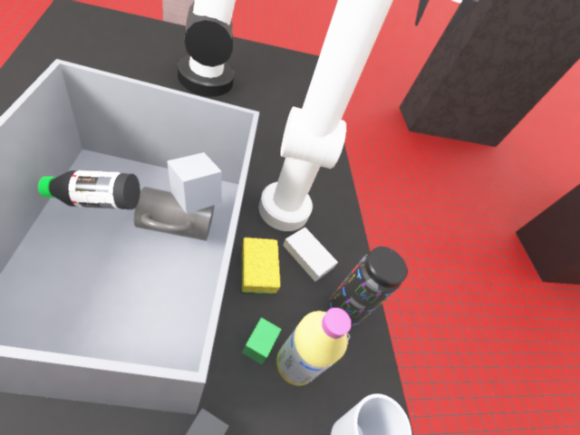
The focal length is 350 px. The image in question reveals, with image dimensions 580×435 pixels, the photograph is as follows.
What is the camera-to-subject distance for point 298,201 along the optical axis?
1.993 ft

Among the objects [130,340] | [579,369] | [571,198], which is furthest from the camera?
[571,198]

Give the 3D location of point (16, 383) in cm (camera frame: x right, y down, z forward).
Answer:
(-28.1, 17.1, 36.1)

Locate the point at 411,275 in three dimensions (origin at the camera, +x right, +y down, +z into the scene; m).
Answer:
(0.565, 0.267, 1.625)

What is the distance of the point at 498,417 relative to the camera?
1.322 m

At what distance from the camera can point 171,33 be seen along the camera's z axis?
37.15 inches

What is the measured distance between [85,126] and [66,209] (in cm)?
14.7

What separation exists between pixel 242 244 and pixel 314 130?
224mm

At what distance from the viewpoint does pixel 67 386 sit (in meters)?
0.355

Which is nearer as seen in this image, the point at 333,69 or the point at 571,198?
the point at 333,69

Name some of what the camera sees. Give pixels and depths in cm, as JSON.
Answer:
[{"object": "block", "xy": [261, 341], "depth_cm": 47.6}, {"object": "bottle", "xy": [314, 346], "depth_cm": 39.7}, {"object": "cube", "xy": [195, 182], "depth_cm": 49.4}]

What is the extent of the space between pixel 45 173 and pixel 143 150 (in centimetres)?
15.4

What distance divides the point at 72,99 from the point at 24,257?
0.251m

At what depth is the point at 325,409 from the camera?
0.479 m

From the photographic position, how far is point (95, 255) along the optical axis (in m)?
0.522

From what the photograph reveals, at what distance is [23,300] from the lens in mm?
460

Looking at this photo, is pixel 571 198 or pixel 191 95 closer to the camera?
pixel 191 95

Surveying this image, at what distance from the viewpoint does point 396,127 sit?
234.9cm
